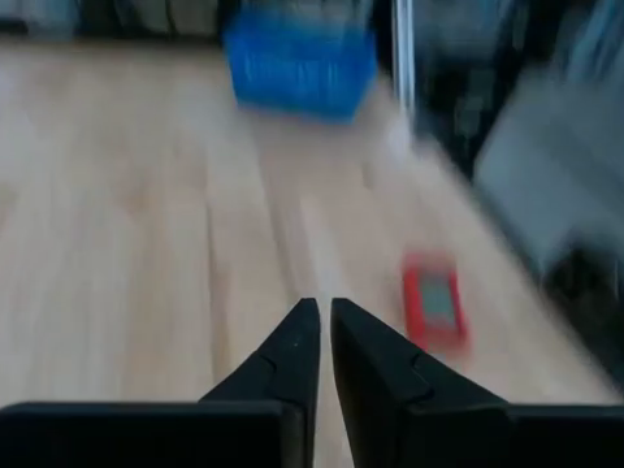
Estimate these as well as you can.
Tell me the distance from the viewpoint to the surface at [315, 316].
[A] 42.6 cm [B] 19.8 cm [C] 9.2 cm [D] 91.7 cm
C
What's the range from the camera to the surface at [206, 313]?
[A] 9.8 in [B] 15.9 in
A
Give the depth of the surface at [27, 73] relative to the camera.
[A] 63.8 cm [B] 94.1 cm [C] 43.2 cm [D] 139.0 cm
C
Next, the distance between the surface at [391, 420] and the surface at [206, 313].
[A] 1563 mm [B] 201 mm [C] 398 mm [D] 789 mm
B
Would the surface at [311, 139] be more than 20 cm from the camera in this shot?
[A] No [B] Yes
B
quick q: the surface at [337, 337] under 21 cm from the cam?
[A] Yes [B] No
A
